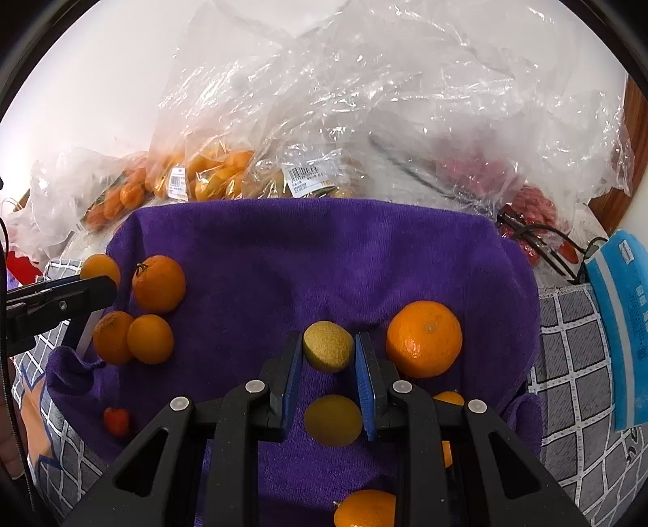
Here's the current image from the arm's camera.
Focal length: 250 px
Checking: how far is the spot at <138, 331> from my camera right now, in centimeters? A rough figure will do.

It's roughly 12 cm from the lens.

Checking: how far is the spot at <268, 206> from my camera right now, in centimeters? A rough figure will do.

It's roughly 17 cm from the lens.

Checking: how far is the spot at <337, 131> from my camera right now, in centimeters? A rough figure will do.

It's roughly 16 cm from the lens.

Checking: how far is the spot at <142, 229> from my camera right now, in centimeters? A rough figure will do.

It's roughly 19 cm from the lens.

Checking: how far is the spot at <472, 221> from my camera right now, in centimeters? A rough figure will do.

It's roughly 15 cm from the lens.

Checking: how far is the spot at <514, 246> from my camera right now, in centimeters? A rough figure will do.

It's roughly 13 cm from the lens.

